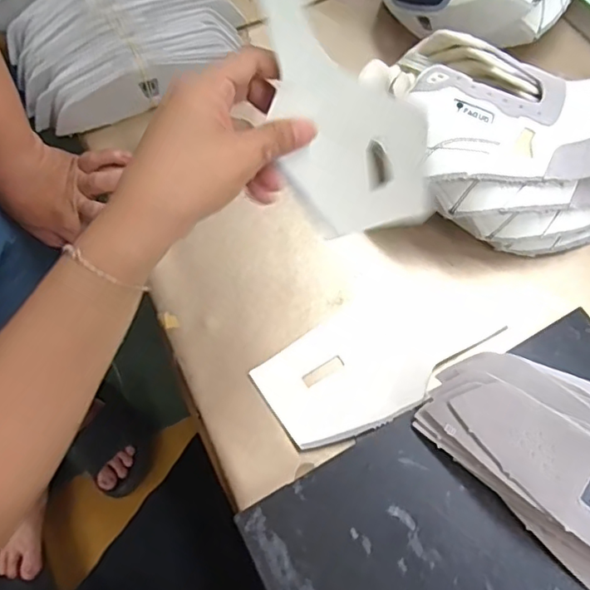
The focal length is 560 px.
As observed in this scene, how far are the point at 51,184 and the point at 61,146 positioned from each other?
0.061 metres

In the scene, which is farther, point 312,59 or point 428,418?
point 428,418

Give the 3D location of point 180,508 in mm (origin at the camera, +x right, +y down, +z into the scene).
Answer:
(-100, 189, 510)

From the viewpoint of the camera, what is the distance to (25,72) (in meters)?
0.553

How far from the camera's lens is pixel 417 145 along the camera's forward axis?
35.2cm

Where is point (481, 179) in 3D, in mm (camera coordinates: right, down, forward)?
(142, -88, 409)

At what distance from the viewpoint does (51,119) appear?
0.537 meters

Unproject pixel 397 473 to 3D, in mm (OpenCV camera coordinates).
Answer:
(71, 122, 382)

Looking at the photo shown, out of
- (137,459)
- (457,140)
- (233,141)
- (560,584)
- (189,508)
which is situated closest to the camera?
(233,141)

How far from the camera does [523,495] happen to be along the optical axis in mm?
338

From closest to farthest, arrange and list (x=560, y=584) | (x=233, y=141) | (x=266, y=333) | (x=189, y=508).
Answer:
1. (x=233, y=141)
2. (x=560, y=584)
3. (x=266, y=333)
4. (x=189, y=508)

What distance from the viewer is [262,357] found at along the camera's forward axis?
448 millimetres

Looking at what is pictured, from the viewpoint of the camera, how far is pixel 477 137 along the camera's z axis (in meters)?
0.412

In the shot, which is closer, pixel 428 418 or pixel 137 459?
pixel 428 418

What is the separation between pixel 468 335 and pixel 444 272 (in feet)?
0.202

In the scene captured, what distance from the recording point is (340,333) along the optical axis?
0.451 meters

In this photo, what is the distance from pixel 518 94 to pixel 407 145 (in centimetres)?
16.9

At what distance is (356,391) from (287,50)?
0.251m

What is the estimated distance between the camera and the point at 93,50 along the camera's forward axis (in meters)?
0.530

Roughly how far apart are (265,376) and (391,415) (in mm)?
103

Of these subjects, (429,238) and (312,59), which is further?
(429,238)

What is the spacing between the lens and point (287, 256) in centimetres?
48.5
